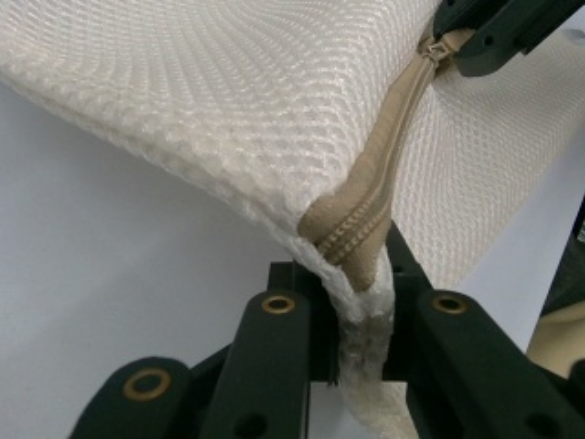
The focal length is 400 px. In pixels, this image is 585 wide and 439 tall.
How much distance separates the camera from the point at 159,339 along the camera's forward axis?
0.105m

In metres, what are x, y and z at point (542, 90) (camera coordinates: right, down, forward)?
(0.130, -0.067, 0.202)

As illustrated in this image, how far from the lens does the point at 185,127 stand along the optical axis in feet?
0.265

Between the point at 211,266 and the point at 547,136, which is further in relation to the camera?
the point at 547,136

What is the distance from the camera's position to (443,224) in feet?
0.443

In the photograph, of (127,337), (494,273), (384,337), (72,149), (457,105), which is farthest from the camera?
(457,105)

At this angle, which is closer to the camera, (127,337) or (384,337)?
(384,337)

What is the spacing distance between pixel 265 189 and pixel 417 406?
0.048 m

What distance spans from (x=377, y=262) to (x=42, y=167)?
0.335ft

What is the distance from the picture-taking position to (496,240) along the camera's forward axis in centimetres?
15.4

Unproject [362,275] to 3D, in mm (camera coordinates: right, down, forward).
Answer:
(13, 10, 74)

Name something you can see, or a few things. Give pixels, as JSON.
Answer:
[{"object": "tan zipper", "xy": [388, 149]}]

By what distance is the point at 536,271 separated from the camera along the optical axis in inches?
6.16

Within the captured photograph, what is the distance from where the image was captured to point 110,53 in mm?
112

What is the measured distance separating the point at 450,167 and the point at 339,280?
101mm

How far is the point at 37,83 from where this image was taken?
9.2cm

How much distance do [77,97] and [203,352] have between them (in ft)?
0.228

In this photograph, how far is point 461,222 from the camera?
141mm
